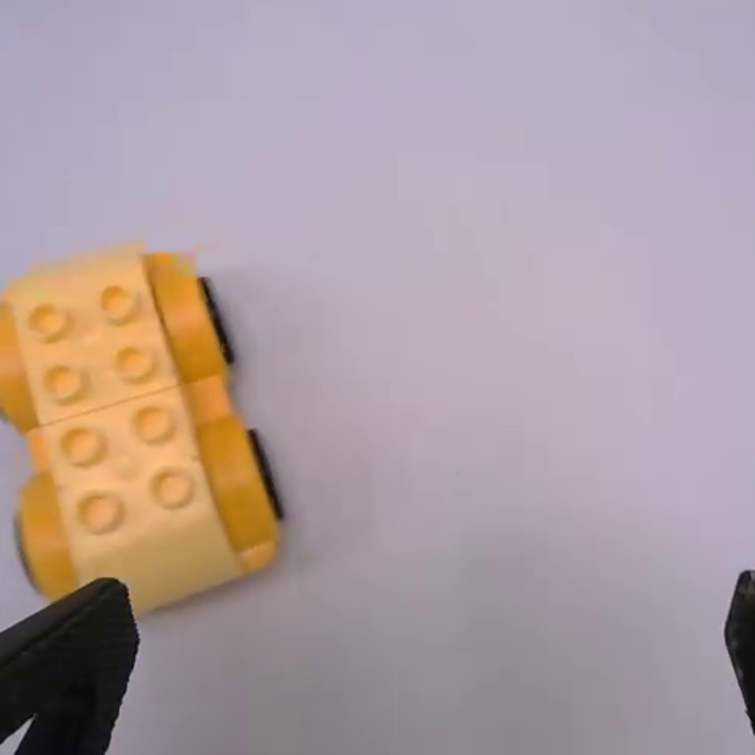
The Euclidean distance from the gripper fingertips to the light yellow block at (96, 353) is 10.5cm.
